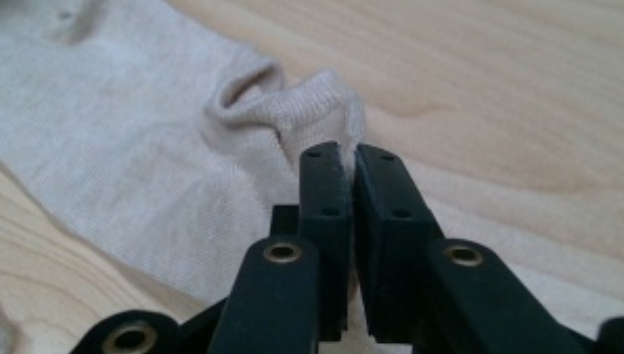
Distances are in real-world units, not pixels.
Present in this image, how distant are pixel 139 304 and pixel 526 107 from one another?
134 millimetres

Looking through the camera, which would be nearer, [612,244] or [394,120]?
[612,244]

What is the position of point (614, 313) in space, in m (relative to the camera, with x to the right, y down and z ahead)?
(0.077, 0.035, 0.116)

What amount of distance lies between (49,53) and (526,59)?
0.172 meters

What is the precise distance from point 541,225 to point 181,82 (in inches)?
4.74

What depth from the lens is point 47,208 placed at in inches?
4.97

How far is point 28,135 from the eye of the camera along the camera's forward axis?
0.447ft

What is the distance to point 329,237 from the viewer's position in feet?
0.248

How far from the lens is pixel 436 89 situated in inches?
6.25

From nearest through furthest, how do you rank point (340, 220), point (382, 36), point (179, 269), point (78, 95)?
point (340, 220)
point (179, 269)
point (78, 95)
point (382, 36)

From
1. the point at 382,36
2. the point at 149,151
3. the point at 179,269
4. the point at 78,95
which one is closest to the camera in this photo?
the point at 179,269

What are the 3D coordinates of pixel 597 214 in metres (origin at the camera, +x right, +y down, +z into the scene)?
(0.083, 0.011, 0.132)

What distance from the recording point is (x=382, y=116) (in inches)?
5.98

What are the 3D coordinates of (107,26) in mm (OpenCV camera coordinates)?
(-75, -55, 165)

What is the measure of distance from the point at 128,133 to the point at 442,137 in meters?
0.098

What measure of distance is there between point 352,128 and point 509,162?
0.192ft

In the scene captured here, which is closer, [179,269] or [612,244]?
[179,269]

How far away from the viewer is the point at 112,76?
155 mm

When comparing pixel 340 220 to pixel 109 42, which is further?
pixel 109 42

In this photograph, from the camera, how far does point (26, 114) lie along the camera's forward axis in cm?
14.2

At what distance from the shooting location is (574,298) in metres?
0.118

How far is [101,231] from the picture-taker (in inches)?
4.52
